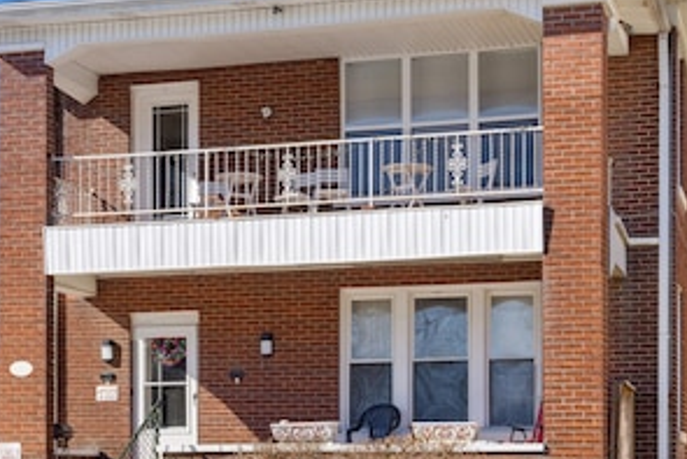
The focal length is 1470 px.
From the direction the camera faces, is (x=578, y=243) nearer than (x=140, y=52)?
Yes

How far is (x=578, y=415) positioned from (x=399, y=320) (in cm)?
301

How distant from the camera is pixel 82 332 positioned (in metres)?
17.9

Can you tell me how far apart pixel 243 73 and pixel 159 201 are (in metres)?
1.91

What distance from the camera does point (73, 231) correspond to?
1637 centimetres

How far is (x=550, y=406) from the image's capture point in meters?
14.4

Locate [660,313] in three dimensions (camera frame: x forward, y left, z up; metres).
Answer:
(15.99, -3.47, -0.92)

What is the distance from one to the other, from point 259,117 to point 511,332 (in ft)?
13.2

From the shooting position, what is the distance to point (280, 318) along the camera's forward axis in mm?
17028

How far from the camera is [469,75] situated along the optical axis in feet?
55.7

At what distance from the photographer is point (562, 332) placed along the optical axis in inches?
570

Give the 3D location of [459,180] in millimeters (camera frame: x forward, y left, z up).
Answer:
(16235, -1286, 540)

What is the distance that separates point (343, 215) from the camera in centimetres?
1559

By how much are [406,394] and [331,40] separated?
409 cm

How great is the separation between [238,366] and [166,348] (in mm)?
1021

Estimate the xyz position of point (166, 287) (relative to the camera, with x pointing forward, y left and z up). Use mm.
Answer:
(17573, 2096, -693)

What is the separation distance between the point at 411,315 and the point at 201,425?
281cm

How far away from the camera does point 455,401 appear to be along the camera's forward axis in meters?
16.4

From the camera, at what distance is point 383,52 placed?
17.2m
